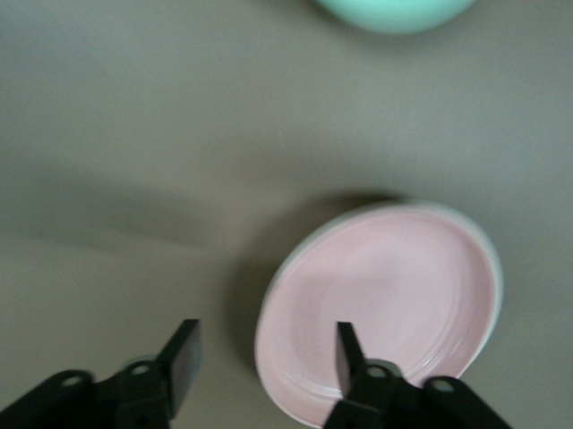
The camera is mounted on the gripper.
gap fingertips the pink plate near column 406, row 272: 14.1 centimetres
